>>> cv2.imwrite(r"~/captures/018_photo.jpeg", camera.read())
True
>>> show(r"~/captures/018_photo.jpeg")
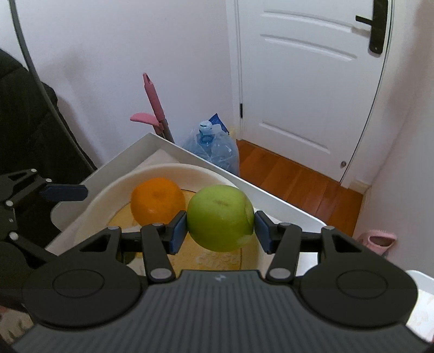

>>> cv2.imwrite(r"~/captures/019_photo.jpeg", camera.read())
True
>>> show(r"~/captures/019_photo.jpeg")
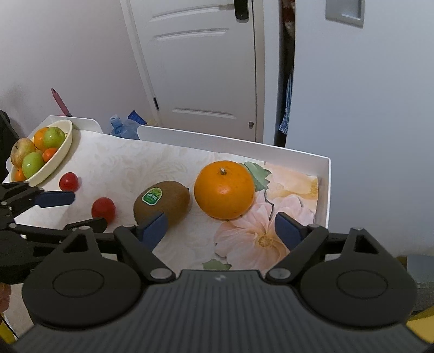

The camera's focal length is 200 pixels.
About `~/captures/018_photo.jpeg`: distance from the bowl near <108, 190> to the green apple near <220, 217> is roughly 167 mm
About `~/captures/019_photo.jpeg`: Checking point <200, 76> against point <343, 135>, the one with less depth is point <343, 135>.
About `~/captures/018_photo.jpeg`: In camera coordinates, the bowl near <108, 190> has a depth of 217 mm.
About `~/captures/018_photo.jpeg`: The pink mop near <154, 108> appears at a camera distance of 420 mm.
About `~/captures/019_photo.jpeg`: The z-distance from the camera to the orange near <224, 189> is 183 mm.
